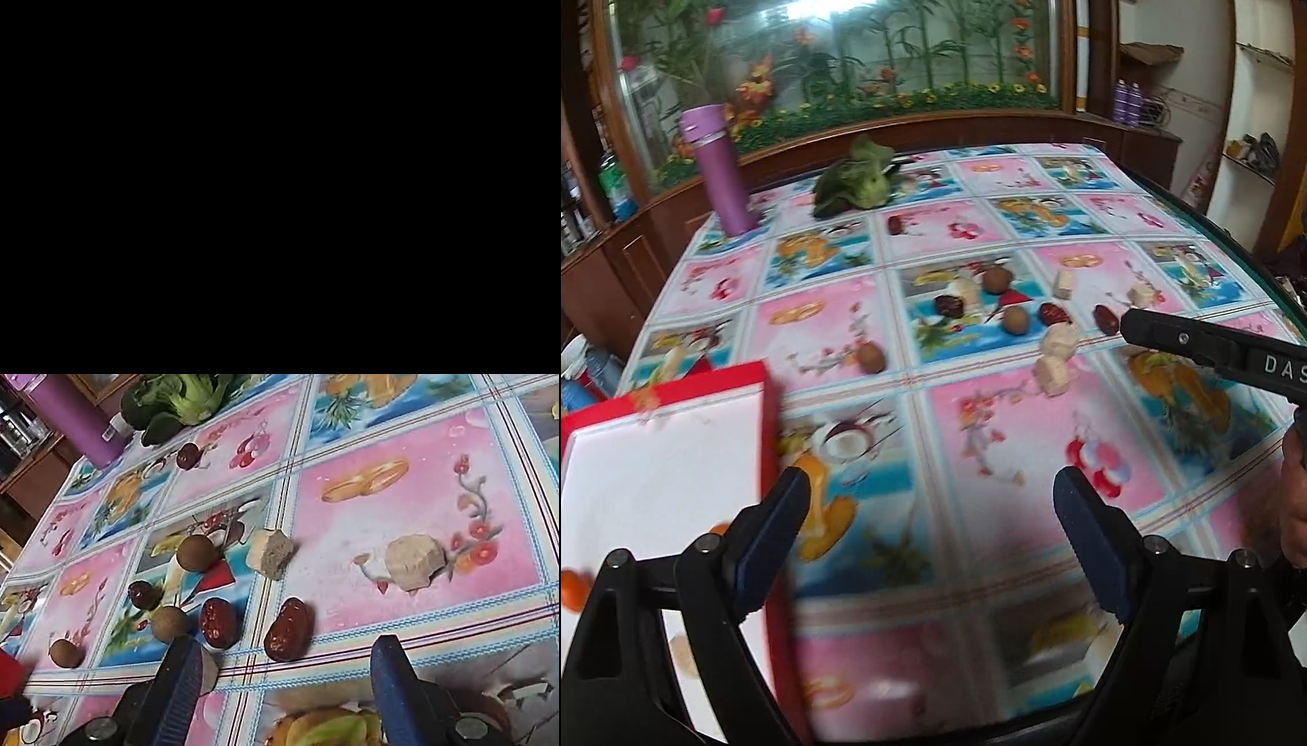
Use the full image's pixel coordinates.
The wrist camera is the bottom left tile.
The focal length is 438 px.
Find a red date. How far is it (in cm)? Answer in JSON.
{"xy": [288, 629], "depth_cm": 18.6}
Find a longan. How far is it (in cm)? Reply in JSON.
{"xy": [170, 621], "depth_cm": 22.9}
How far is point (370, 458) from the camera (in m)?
0.255
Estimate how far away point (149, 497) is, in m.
0.412
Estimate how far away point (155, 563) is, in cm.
31.4
